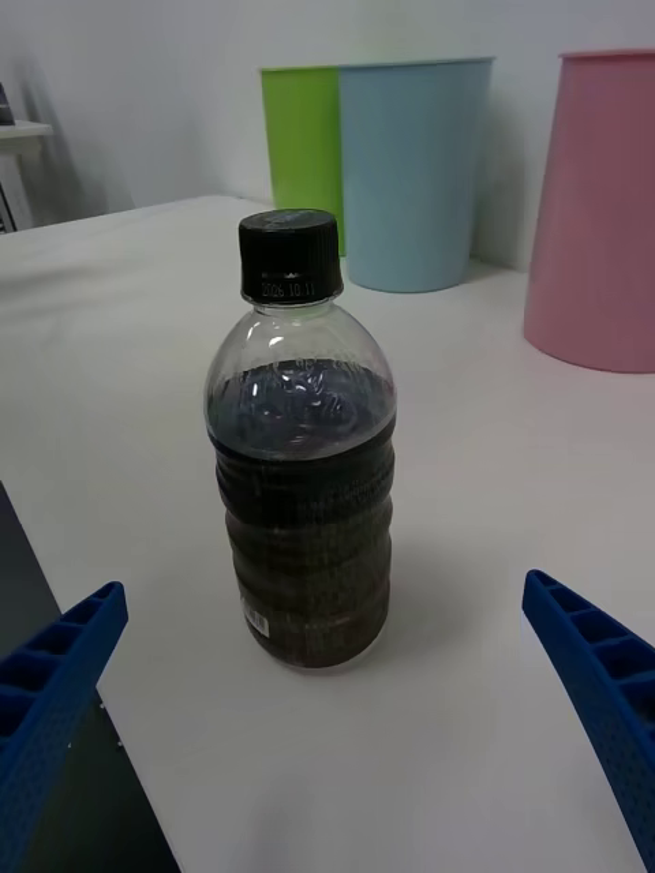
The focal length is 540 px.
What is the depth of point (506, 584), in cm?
26.8
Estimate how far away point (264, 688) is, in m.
0.228
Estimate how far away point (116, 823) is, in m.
0.188
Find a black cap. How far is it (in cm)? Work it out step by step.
Position in the image: (280, 255)
Endpoints: (242, 260), (338, 254)
Size in pixels = sqrt((338 - 242)^2 + (260 - 254)^2) = 96 px
Physical size: about 2.8 cm
Distance from the camera = focal length * physical size / size in pixels = 540 * 2.8 / 96 = 15.8 cm
